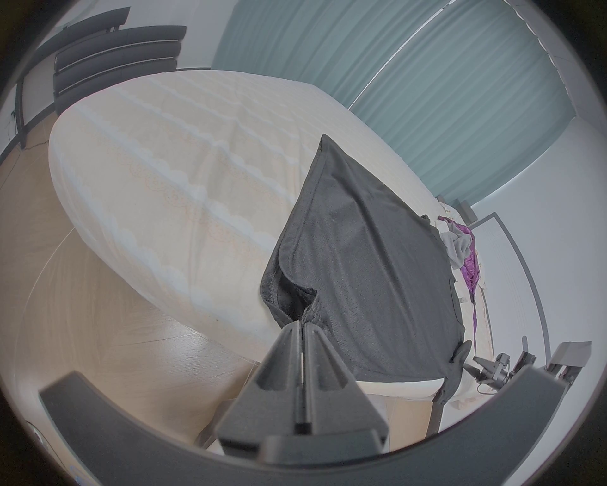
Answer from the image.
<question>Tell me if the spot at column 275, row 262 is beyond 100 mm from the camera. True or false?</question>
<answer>true</answer>
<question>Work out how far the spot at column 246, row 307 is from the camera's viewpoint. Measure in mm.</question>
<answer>127</answer>
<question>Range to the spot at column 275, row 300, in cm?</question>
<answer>13.1</answer>
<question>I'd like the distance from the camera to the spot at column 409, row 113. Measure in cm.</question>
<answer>105.0</answer>
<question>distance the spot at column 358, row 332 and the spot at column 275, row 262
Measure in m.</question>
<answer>0.116</answer>
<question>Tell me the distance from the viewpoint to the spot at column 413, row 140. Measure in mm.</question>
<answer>1208</answer>
